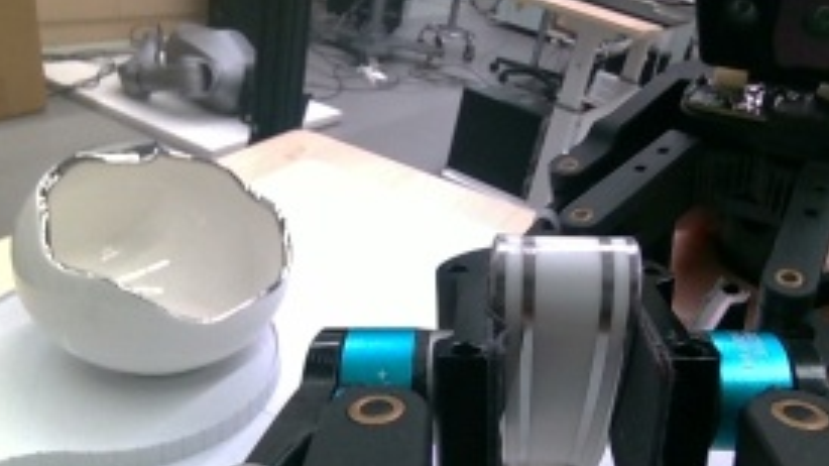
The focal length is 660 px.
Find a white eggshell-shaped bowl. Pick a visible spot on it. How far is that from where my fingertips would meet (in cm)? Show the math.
Where the fingertips would meet: at (540, 318), depth ~ 11.4 cm
White eggshell-shaped bowl: at (152, 276), depth ~ 38.6 cm
Ahead = object depth - fingertip depth = 38.6 - 11.4 = 27.2 cm
Right of the fingertips ~ -20.5 cm
Down from the fingertips ~ -0.6 cm
Distance = sqrt(ahead**2 + right**2 + down**2) = sqrt(27.2**2 + (-20.5)**2 + (-0.6)**2) = 34.1 cm
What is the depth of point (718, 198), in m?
0.189
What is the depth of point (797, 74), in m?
0.175
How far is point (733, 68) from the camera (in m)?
0.184
